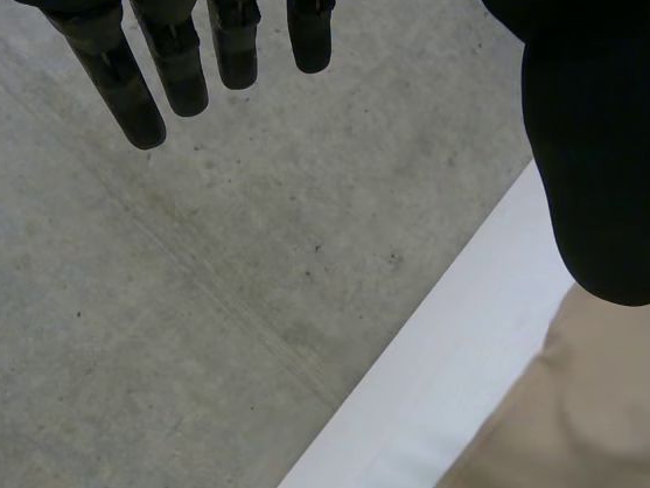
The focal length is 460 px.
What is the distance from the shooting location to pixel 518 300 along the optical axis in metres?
0.448

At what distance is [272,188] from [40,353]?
13.65 inches

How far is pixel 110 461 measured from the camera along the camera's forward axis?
0.512 meters

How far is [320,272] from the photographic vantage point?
2.110ft

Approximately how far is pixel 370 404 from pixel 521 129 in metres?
0.577

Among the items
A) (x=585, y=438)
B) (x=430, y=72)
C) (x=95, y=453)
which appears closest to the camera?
(x=585, y=438)

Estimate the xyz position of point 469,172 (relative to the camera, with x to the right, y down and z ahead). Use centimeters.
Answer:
(24.2, -12.0, 76.7)

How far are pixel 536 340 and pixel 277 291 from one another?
0.341m

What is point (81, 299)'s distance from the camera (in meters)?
0.539

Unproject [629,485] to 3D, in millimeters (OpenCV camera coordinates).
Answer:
(151, 120, 224)

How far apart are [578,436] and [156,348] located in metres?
0.456

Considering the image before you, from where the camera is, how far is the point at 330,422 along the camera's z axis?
0.593 meters

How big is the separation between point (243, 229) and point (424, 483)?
39.0 cm

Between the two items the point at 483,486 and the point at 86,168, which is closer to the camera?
the point at 483,486

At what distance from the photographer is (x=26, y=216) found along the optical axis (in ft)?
1.770

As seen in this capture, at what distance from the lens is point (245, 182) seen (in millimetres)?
636

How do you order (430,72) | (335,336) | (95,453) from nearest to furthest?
(95,453)
(335,336)
(430,72)

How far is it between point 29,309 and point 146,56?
0.362m

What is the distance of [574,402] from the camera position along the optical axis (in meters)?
0.289

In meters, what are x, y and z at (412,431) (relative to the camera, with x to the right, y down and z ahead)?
(0.080, 0.171, 0.415)

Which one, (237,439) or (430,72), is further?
(430,72)

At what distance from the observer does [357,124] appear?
71.5 centimetres

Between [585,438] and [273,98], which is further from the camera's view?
[273,98]
